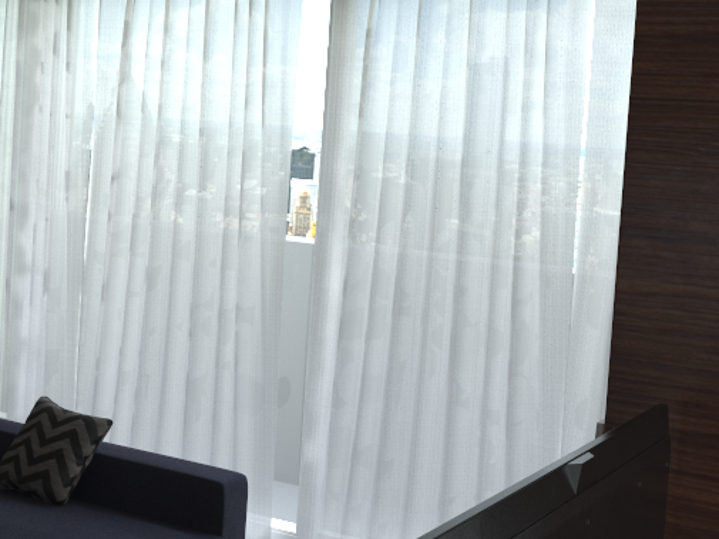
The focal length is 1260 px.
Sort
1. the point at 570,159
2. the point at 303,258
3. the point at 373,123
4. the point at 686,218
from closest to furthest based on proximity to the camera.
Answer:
1. the point at 686,218
2. the point at 570,159
3. the point at 373,123
4. the point at 303,258

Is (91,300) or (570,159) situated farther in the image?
(91,300)

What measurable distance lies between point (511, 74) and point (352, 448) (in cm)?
166

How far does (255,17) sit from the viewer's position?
5.35m

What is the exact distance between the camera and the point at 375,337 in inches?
203

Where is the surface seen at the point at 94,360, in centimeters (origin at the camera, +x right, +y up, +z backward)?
(-125, -43, -595)

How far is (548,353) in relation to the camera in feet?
15.7

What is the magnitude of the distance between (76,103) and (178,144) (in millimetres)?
620

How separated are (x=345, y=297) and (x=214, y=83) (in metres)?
1.16

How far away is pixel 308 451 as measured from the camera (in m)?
5.33

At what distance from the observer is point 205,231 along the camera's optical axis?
5.56 metres

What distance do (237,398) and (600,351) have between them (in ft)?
5.37

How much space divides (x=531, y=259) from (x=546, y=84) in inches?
26.3

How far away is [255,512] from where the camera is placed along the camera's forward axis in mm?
5534

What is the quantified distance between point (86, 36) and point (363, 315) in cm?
193

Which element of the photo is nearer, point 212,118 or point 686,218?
point 686,218

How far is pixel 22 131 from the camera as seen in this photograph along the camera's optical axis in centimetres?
603

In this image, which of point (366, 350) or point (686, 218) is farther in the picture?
point (366, 350)

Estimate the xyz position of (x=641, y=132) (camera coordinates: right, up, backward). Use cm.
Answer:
(64, 31, -288)

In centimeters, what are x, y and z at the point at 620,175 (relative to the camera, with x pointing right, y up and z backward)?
(96, 35, -467)

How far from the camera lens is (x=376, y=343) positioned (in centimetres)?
516

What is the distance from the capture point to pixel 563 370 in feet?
15.6

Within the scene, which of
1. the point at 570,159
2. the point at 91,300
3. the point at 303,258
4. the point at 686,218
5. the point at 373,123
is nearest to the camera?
the point at 686,218
